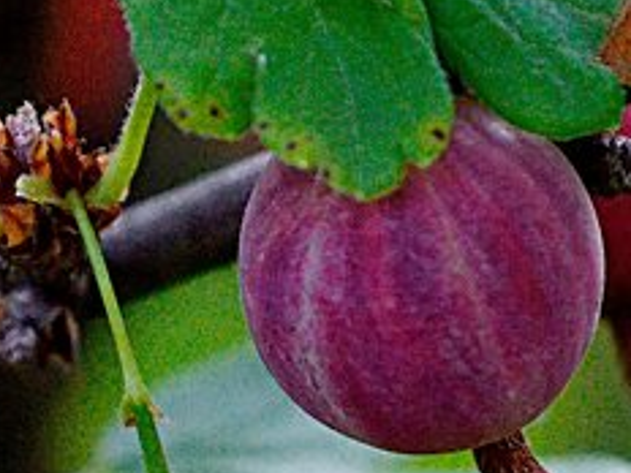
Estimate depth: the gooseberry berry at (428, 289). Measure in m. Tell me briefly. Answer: Roughly 0.134 m from the viewpoint.
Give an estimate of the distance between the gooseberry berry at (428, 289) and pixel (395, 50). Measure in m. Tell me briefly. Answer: Looks like 0.009 m.
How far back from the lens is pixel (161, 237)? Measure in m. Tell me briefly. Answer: Approximately 0.154 m.
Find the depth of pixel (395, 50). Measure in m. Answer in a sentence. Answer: Its depth is about 0.136 m.
